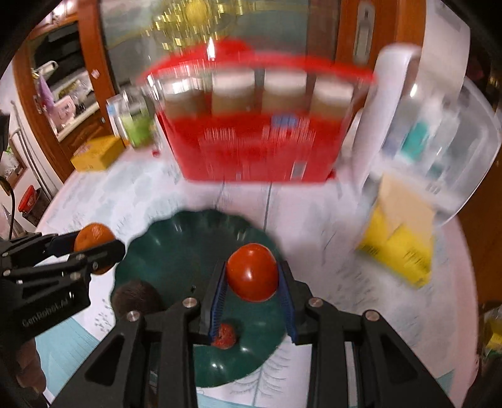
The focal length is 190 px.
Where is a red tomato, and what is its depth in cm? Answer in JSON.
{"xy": [252, 271], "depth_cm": 10.3}
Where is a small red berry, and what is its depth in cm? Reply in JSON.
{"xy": [224, 335], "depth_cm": 17.3}
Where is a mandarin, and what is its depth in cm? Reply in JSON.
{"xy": [92, 237], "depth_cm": 11.8}
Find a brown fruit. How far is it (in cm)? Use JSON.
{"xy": [134, 297], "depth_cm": 16.7}
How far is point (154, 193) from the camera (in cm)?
33.6
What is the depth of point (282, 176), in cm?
32.1
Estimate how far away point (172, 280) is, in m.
0.233
